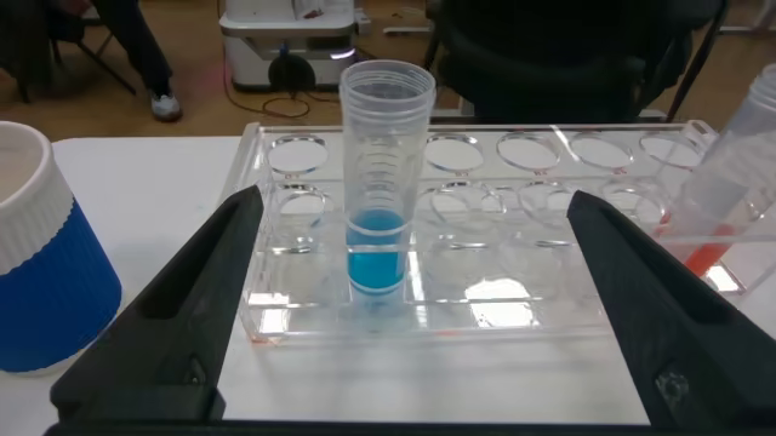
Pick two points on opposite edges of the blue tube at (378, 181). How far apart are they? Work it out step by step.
True span ≈ 2.6 cm
Edges: (343, 181), (417, 181)
Span in the image = 417 − 343 = 74 px
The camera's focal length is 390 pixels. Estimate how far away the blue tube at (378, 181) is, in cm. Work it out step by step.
Depth = focal length × true span / span in the image = 390 × 2.6 / 74 = 13.7 cm
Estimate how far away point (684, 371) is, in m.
0.079
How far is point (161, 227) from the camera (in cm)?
23.7
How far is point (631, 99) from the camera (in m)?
0.860
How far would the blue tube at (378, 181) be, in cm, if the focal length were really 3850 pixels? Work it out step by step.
Depth = focal length × true span / span in the image = 3850 × 2.6 / 74 = 135.3 cm
